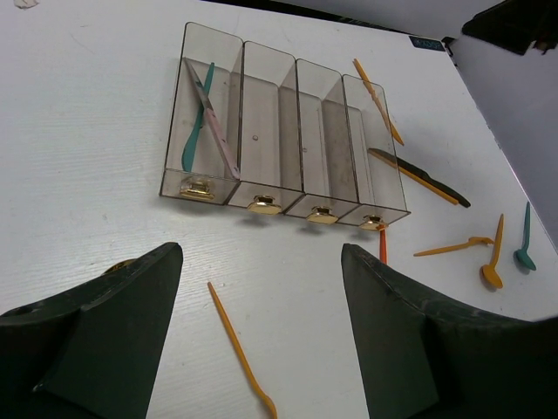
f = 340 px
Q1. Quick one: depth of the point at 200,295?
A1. 37.4 centimetres

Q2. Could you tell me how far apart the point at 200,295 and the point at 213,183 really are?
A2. 12.3 centimetres

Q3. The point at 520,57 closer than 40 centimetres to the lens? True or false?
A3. False

